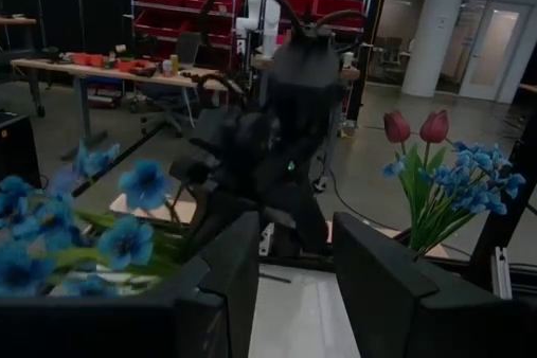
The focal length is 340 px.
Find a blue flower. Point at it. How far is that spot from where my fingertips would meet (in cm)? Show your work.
Where the fingertips would meet: at (300, 230), depth ≈ 11.0 cm
Blue flower: at (144, 183), depth ≈ 21.3 cm
Forward = object depth - fingertip depth = 21.3 - 11.0 = 10.3 cm
Right of the fingertips ≈ -8.7 cm
Down from the fingertips ≈ -1.1 cm
Straight-line distance = √(forward² + right² + down²) = √(10.3² + (-8.7)² + (-1.1)²) = 13.5 cm
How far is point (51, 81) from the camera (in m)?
4.994
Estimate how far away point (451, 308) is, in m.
0.051
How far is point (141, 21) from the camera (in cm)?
376.4
